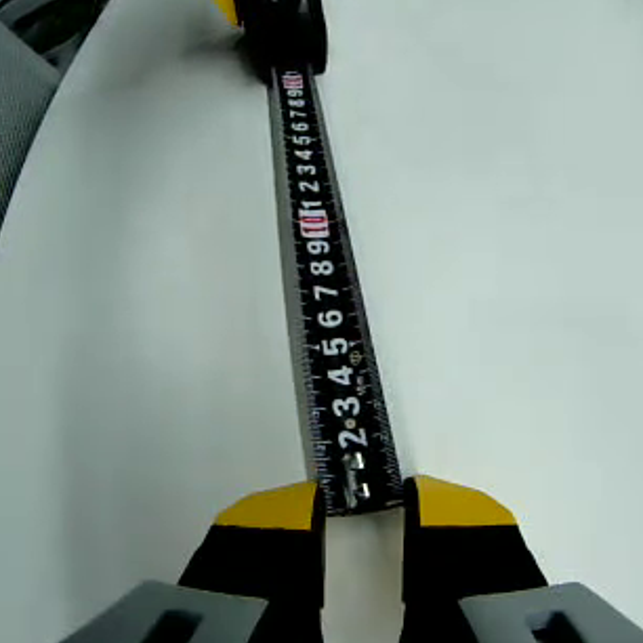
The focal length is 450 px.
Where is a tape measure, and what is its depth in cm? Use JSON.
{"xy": [358, 478], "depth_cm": 11.5}
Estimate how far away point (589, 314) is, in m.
0.151
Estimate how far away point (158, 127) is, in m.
0.222
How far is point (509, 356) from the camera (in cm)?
14.5
